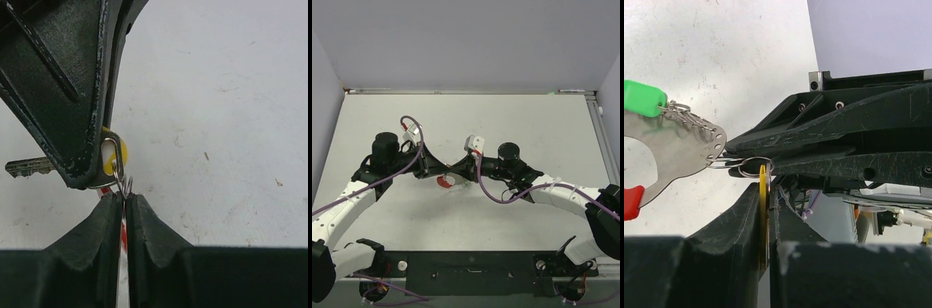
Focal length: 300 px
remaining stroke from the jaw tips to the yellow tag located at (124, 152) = 7 millimetres
